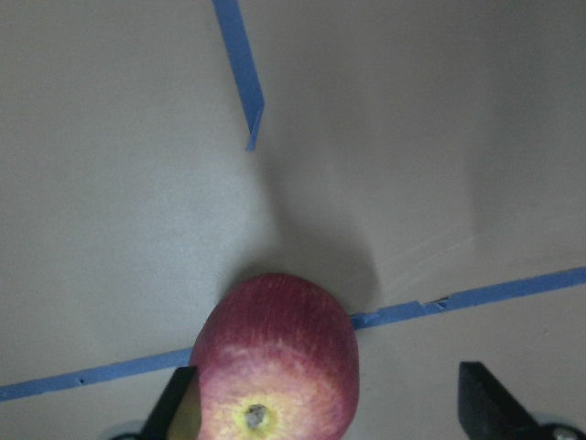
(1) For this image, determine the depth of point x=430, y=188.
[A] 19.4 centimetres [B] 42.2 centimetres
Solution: A
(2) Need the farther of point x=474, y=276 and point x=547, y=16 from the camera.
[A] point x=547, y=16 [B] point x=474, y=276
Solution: B
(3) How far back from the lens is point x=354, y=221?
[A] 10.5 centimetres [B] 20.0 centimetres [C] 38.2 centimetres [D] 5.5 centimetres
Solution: B
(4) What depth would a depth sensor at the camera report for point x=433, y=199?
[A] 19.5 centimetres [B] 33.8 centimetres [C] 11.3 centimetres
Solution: A
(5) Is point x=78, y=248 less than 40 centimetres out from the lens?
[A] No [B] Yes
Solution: B
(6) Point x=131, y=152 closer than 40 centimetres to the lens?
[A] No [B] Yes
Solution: B
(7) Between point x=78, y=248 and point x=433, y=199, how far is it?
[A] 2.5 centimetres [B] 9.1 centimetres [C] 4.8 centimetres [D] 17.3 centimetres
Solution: D
